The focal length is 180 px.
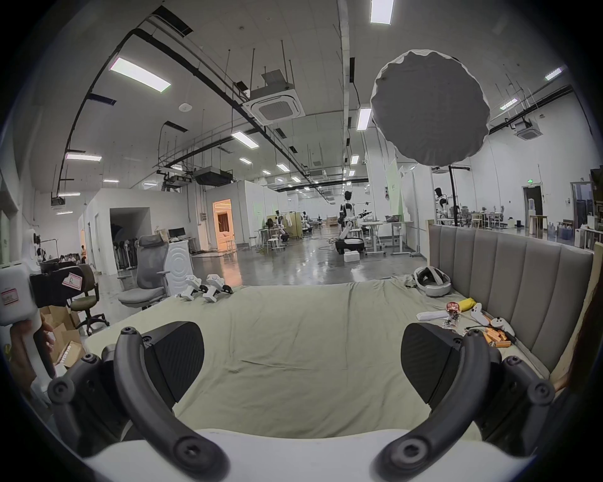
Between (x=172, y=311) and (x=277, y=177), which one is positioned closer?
(x=172, y=311)

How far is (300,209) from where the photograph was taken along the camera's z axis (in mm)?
7679

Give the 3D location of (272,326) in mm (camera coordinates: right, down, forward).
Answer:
(-132, 387, 752)

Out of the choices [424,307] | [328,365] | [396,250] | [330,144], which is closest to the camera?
[328,365]

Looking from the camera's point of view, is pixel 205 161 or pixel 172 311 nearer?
pixel 172 311

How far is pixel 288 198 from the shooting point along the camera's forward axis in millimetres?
7764

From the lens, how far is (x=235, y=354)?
0.550 m

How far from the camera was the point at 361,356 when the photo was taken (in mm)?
497

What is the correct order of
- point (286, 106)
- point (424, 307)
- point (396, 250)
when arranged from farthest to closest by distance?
point (396, 250) → point (286, 106) → point (424, 307)

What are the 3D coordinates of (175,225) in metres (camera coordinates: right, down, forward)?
(-5.396, -0.669, 6.380)

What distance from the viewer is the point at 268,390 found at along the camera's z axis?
38.9 cm

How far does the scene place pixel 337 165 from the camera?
25.074 feet

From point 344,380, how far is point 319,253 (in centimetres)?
454.0

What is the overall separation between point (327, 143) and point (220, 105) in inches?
191.88

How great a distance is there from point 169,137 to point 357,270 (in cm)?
821.0

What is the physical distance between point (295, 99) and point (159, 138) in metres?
6.094

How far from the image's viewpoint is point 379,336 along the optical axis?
58.2cm

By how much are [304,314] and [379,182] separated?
5973 mm

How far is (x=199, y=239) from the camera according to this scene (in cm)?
698.4

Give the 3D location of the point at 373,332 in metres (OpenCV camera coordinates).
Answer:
(0.283, 0.360, 0.612)

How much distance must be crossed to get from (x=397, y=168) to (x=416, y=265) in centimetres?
217.5

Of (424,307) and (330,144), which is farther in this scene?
(330,144)

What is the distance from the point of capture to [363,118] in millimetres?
3638
